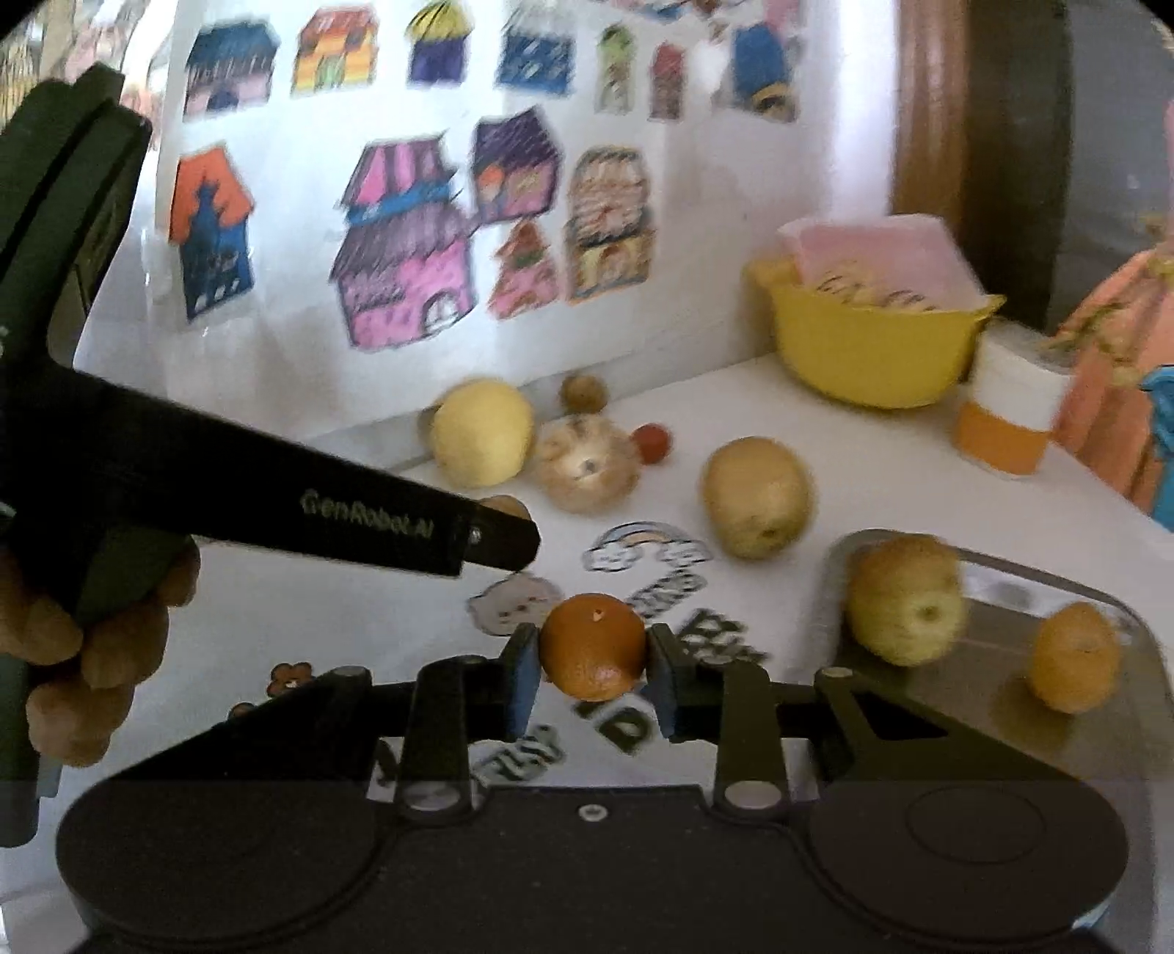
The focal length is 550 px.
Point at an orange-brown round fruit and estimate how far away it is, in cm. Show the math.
Location: (593, 647)
Endpoints: (592, 594), (592, 701)
Span in pixels = 701 - 594 = 107 px
Actual span ~ 2.6 cm
Distance from the camera = focal length * actual span / span in pixels = 550 * 2.6 / 107 = 13.4 cm
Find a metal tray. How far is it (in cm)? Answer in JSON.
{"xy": [992, 704], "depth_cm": 17.4}
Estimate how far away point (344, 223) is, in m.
0.222
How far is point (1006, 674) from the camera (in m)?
0.186
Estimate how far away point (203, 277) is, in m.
0.193
